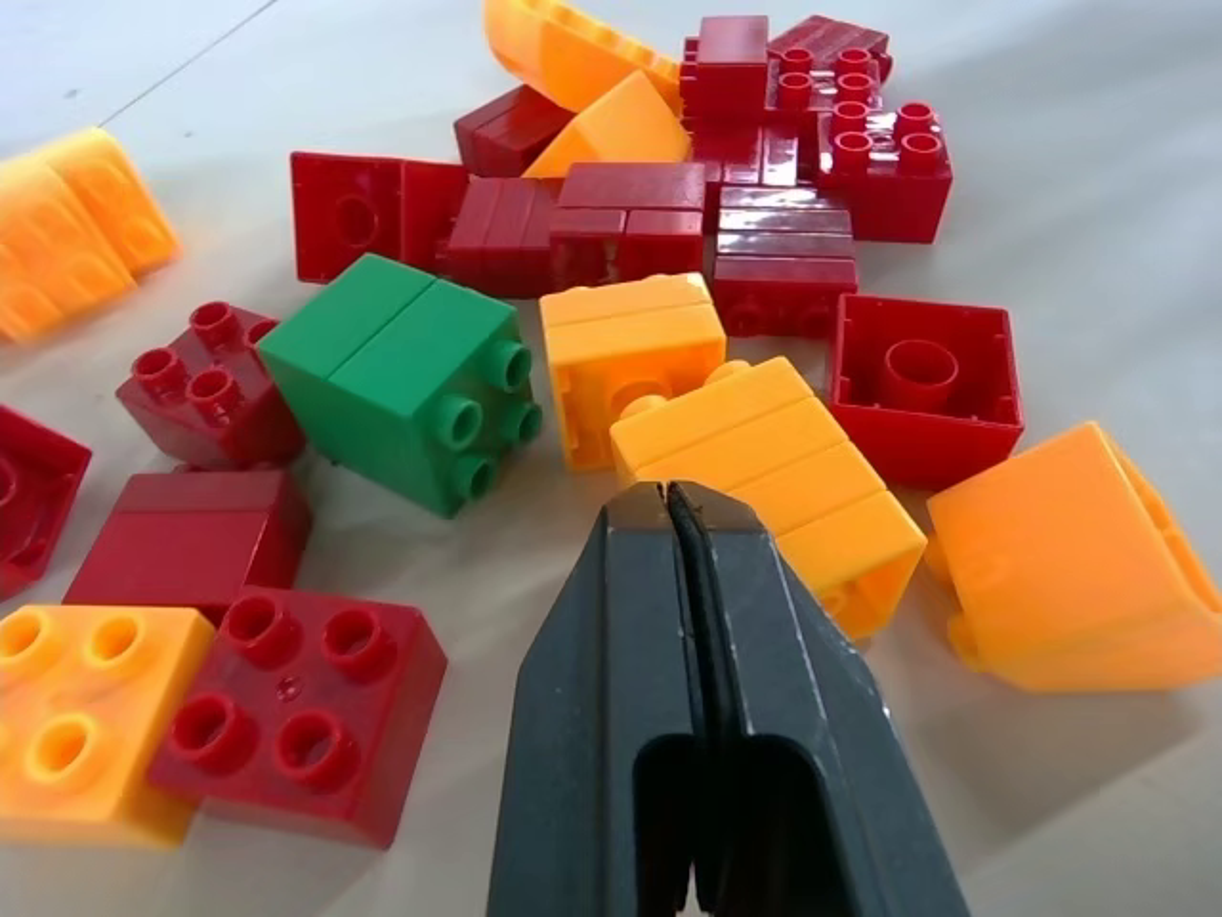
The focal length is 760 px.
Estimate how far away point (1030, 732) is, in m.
0.109
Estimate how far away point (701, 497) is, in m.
0.096
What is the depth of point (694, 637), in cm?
6.7
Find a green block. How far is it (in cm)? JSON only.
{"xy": [401, 367], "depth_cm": 13.0}
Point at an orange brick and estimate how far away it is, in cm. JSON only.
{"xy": [621, 342], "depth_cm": 13.2}
